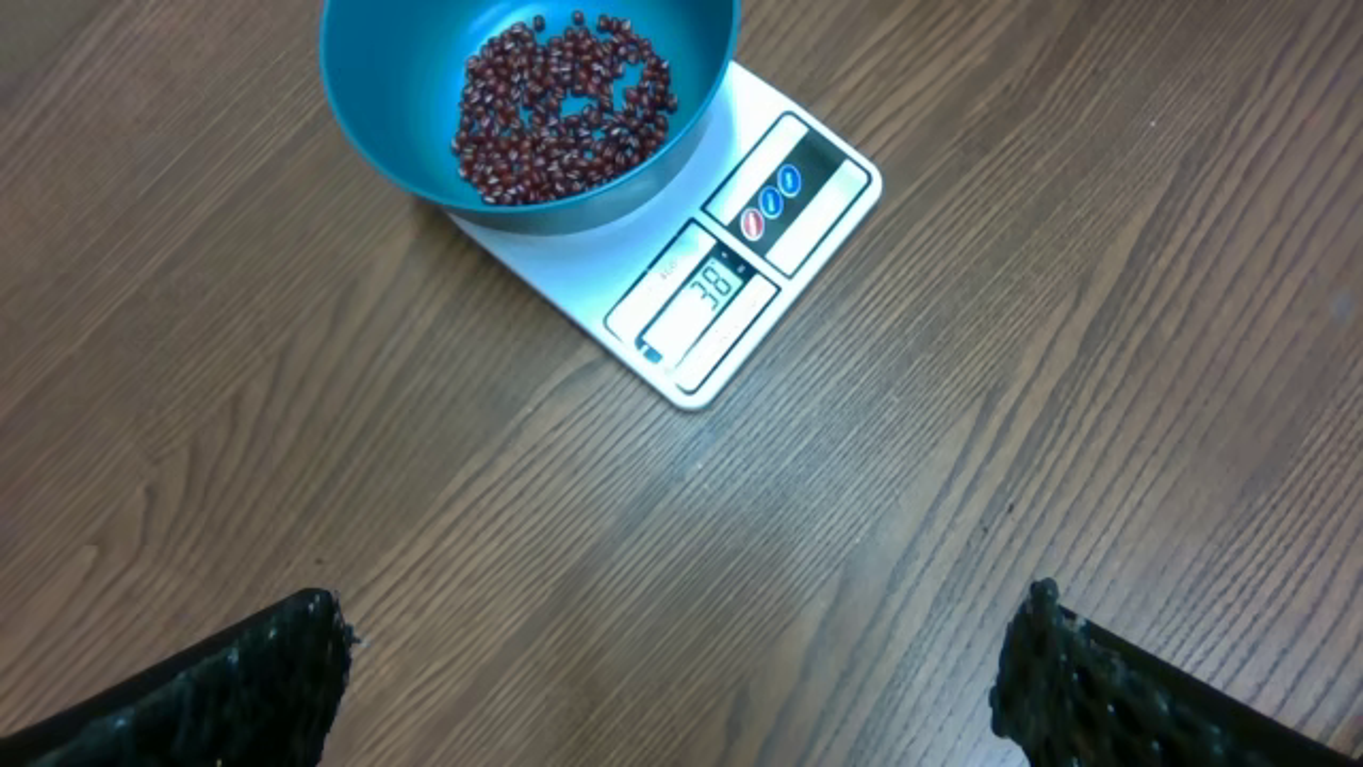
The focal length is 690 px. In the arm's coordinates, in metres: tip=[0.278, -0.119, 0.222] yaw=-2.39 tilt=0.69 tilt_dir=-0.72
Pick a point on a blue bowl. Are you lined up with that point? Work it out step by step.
Blue bowl: at (399, 43)
Going straight down, the gripper lands at: (724, 571)
Offset right in the image ~ -0.142 m
Offset up in the image ~ 0.230 m
Image right, in the arm's axes = (cos(yaw), sin(yaw)) = (cos(-2.39), sin(-2.39)) = (-0.731, -0.683)
Image up, in the arm's axes = (-sin(yaw), cos(yaw)) = (0.683, -0.731)
Move = offset right * image right + offset up * image up = -0.142 * (-0.731, -0.683) + 0.230 * (0.683, -0.731) = (0.261, -0.071) m
New position = tip + move = (0.278, -0.119) + (0.261, -0.071) = (0.539, -0.190) m
Distance to move = sqrt(0.261**2 + (-0.071)**2) = 0.270 m
Lined up (within 0.02 m)? 0.270 >= 0.02, so no
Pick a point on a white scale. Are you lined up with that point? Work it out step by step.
White scale: at (678, 284)
Going straight down, the gripper lands at: (724, 571)
Offset right in the image ~ -0.020 m
Offset up in the image ~ 0.132 m
Image right, in the arm's axes = (cos(yaw), sin(yaw)) = (cos(-2.39), sin(-2.39)) = (-0.731, -0.683)
Image up, in the arm's axes = (-sin(yaw), cos(yaw)) = (0.683, -0.731)
Move = offset right * image right + offset up * image up = -0.020 * (-0.731, -0.683) + 0.132 * (0.683, -0.731) = (0.105, -0.083) m
New position = tip + move = (0.278, -0.119) + (0.105, -0.083) = (0.383, -0.202) m
Distance to move = sqrt(0.105**2 + (-0.083)**2) = 0.134 m
Lined up (within 0.02 m)? 0.134 >= 0.02, so no
